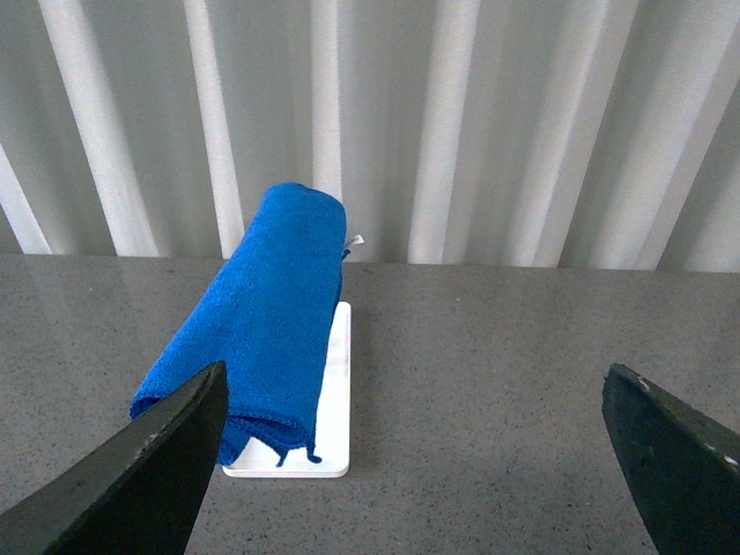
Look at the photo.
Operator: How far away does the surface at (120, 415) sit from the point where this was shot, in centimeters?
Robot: 43.1
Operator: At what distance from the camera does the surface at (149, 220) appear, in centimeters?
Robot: 66.0
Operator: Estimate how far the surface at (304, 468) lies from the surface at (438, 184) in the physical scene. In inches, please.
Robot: 16.0
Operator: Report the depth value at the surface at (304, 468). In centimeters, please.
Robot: 38.5
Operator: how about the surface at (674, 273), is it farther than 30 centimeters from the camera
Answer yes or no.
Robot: yes
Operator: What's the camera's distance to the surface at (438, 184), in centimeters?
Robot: 62.9
